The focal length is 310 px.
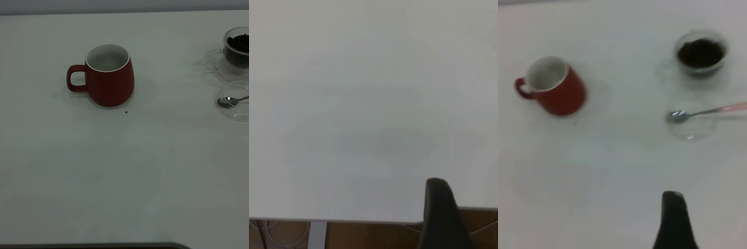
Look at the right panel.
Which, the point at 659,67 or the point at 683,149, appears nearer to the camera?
the point at 683,149

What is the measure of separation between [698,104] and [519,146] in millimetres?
335

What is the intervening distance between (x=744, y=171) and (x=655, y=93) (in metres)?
0.205

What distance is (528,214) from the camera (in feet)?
1.724

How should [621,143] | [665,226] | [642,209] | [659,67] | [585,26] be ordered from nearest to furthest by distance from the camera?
1. [665,226]
2. [642,209]
3. [621,143]
4. [659,67]
5. [585,26]

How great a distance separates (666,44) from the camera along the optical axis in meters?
0.632

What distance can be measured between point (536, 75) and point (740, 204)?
1.303 ft

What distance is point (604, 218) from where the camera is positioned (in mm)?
493

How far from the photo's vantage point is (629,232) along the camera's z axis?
0.476 m

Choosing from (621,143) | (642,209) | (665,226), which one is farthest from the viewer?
(621,143)

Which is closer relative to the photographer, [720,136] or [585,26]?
[720,136]

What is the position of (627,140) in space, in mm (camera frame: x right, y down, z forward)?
(9, 28, 548)

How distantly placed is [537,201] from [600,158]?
12.8 centimetres

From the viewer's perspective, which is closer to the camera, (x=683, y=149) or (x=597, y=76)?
(x=683, y=149)

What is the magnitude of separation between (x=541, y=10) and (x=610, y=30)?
200 mm

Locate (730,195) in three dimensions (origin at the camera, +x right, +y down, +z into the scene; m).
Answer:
(0.159, 0.105, 0.469)

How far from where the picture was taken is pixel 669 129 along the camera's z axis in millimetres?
541

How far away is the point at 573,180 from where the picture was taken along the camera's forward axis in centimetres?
53.5

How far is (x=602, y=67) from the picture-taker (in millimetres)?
638

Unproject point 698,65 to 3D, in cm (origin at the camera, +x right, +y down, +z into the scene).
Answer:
(12.5, -9.7, 51.9)

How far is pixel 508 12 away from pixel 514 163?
1.357ft

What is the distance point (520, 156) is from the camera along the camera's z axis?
0.580m

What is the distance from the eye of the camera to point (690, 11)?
0.658 m
